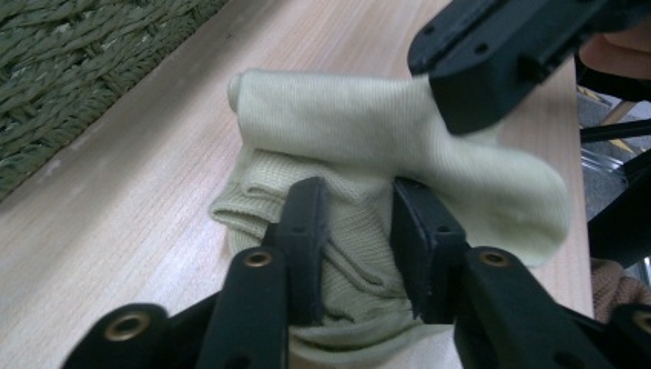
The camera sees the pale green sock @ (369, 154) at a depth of 8.8 cm.
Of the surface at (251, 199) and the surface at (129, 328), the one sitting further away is the surface at (251, 199).
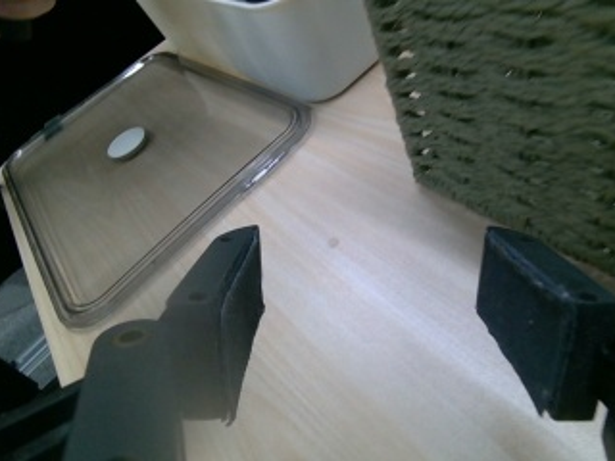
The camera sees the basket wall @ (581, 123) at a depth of 11.3 cm.
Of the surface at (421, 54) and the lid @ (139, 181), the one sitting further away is the lid @ (139, 181).
